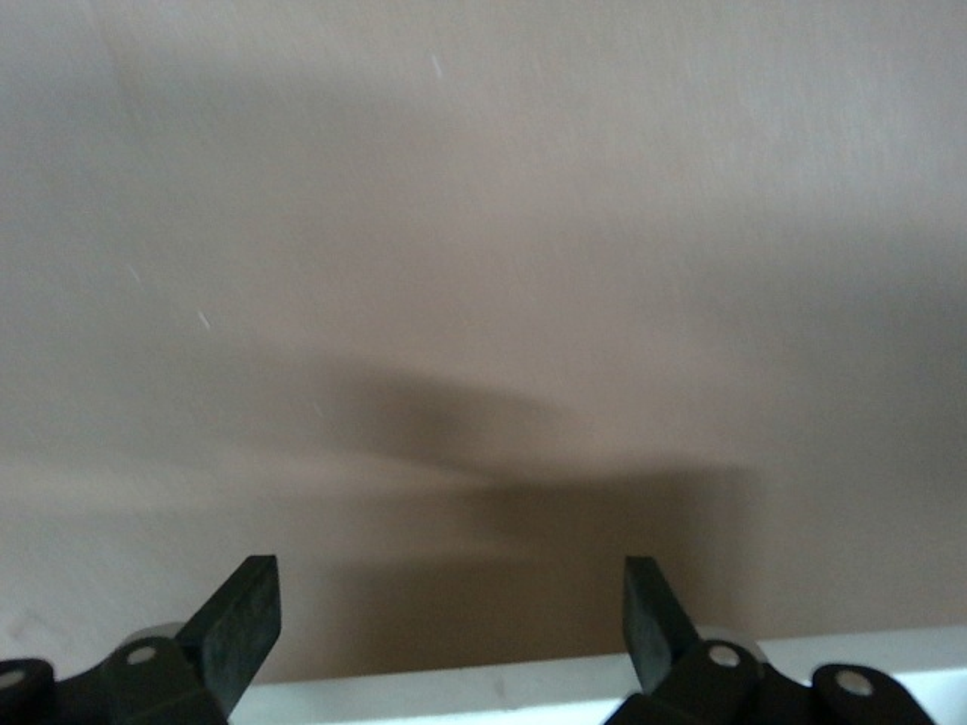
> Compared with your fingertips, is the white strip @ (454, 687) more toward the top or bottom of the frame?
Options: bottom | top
bottom
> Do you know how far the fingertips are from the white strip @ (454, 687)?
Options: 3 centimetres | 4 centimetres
3 centimetres
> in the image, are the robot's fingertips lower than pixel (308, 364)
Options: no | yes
yes
